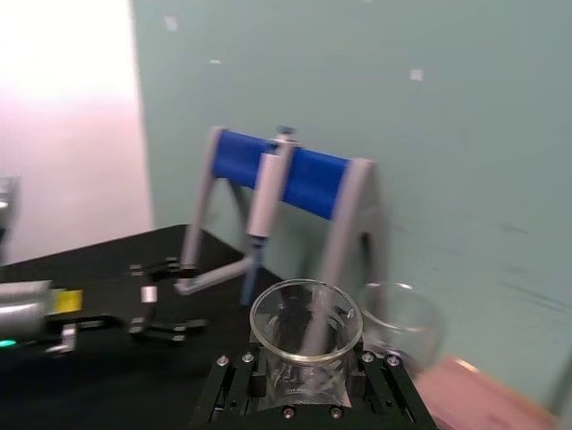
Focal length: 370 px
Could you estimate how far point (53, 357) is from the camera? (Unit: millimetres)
Approx. 467 mm
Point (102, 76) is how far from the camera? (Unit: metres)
Approx. 0.937 m
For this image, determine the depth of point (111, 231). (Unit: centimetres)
Approx. 107.9 cm
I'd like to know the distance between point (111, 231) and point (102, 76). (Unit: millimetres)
Approx. 431 mm
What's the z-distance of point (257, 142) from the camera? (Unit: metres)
Approx. 0.500 m
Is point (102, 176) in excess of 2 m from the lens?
No
